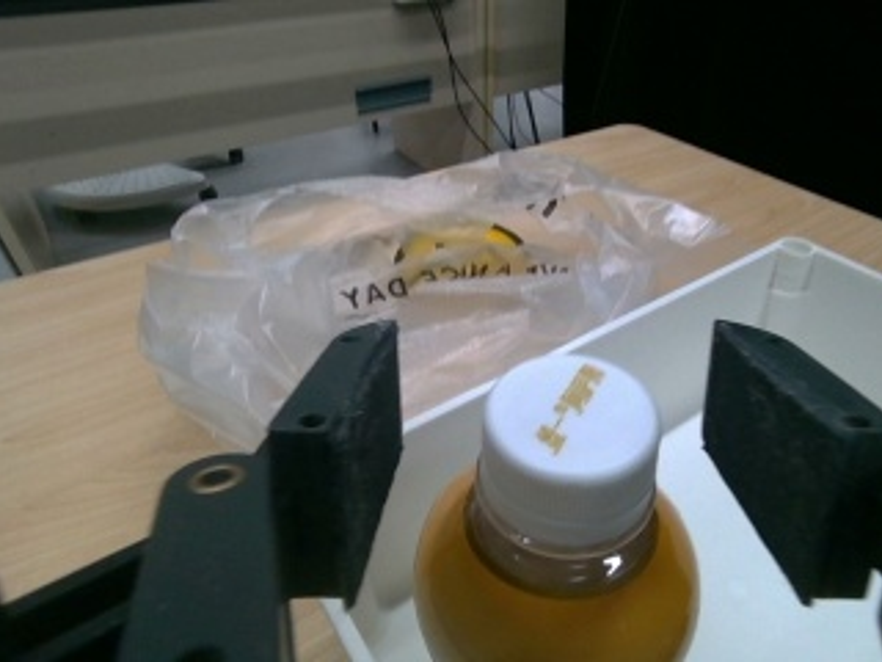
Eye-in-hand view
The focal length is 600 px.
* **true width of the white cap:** 2.7 centimetres
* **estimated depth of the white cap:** 9.8 centimetres
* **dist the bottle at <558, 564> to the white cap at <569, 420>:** 2.5 centimetres
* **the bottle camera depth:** 10.2 centimetres
